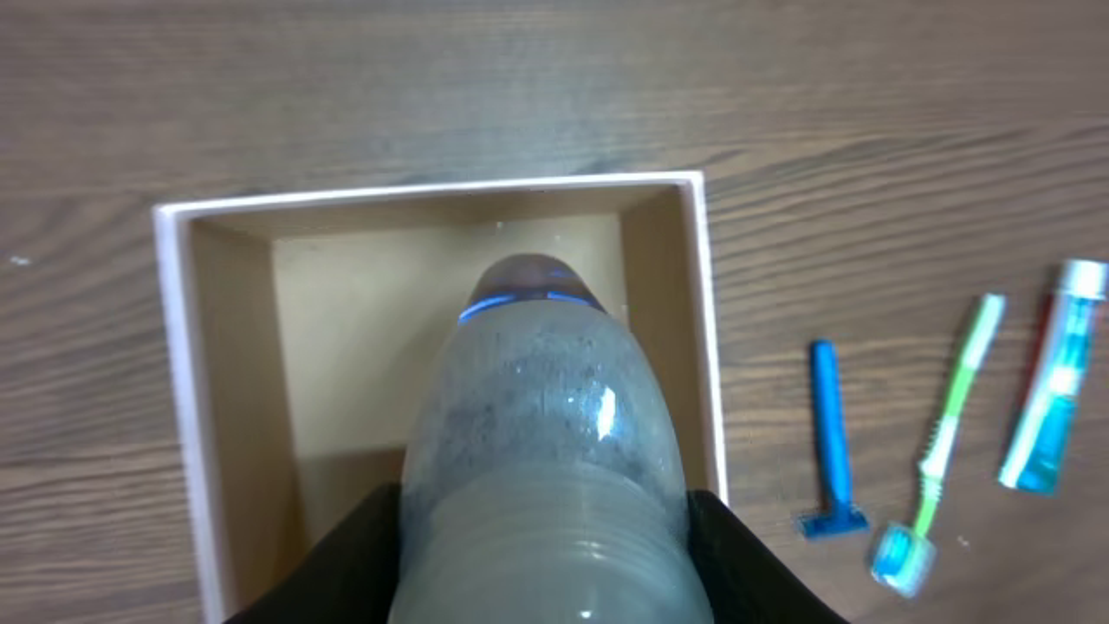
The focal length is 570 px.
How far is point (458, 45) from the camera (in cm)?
29.3
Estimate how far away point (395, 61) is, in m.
0.29
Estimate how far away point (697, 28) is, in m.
0.31
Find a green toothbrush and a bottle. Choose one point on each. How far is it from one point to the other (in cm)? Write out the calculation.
Green toothbrush: pixel (907, 552), depth ~ 33.5 cm
Bottle: pixel (544, 522), depth ~ 7.1 cm
Offset in the image plane ~ 24.3 cm
Depth offset = 33.5 - 7.1 = 26.4 cm
Distance = sqrt(offset in the image plane**2 + depth offset**2) = sqrt(24.3**2 + 26.4**2) = 35.9 cm
